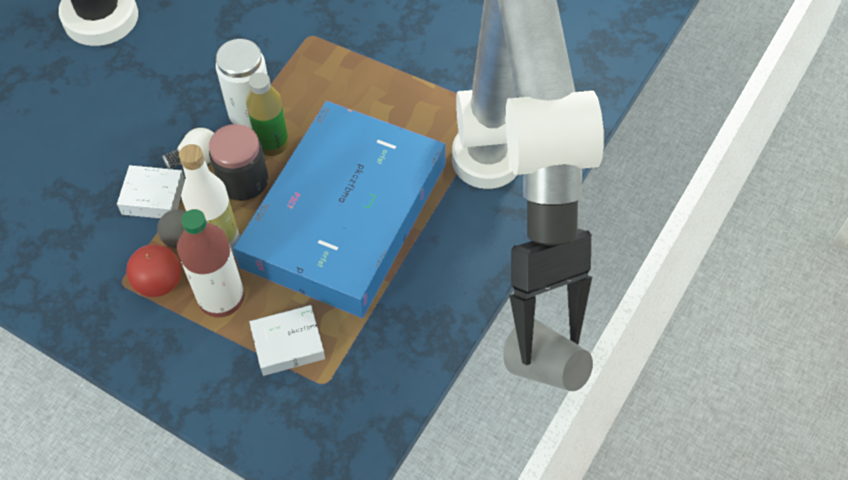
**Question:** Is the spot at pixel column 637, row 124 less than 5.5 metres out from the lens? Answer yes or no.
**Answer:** Yes.

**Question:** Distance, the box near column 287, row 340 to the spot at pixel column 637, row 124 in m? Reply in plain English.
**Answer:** They're about 1.37 metres apart.

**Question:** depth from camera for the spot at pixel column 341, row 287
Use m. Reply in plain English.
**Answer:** Estimated at 1.46 metres.

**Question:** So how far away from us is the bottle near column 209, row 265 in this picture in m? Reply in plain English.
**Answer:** Roughly 1.38 metres.

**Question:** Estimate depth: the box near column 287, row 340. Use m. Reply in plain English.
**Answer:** Roughly 1.46 metres.

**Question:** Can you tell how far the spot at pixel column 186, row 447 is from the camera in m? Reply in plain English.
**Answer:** It's 2.14 metres away.

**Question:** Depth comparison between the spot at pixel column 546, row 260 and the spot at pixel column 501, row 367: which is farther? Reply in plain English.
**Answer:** The spot at pixel column 501, row 367, I'd say.

